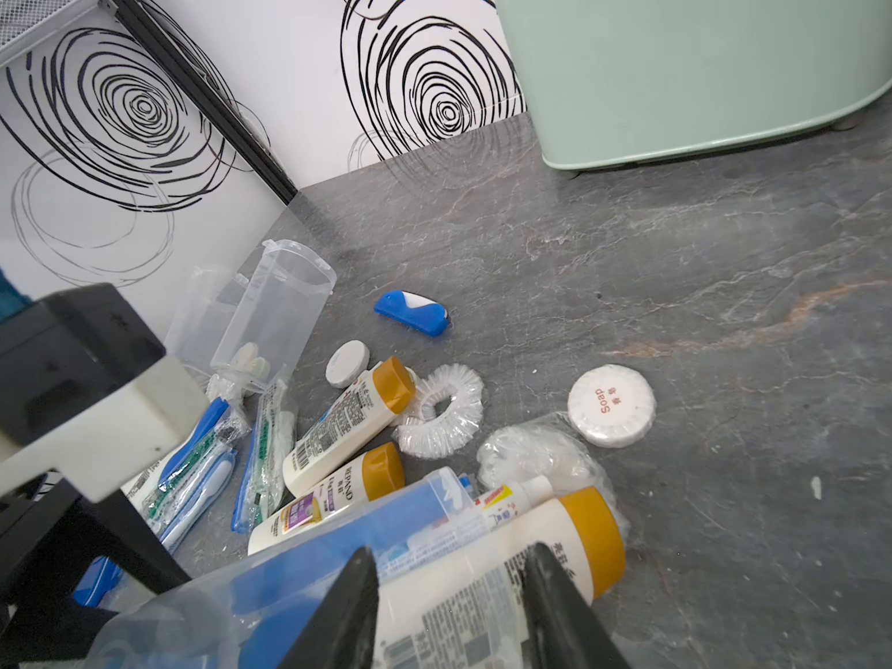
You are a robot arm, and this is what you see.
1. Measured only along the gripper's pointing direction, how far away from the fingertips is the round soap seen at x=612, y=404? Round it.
around 0.11 m
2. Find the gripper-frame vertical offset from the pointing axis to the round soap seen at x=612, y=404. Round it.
0.03 m down
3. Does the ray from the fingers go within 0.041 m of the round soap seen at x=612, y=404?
no
